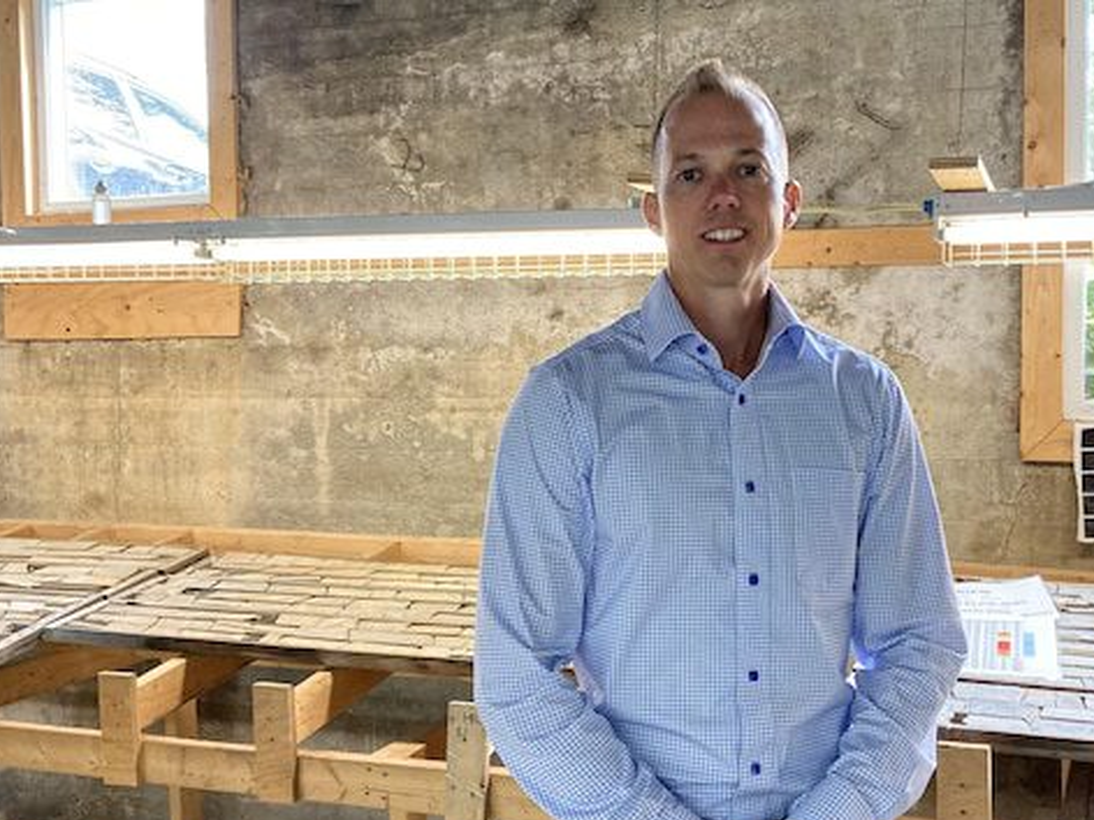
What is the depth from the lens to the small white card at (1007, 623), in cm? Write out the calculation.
Edges: (1007, 579), (1007, 683)
Real size across the view ~ 21.8 cm
Apparent size = 683 - 579 = 104 px
Focal length ~ 1230 px
Distance from the camera = focal length * real size / apparent size = 1230 * 21.8 / 104 = 257.8 cm
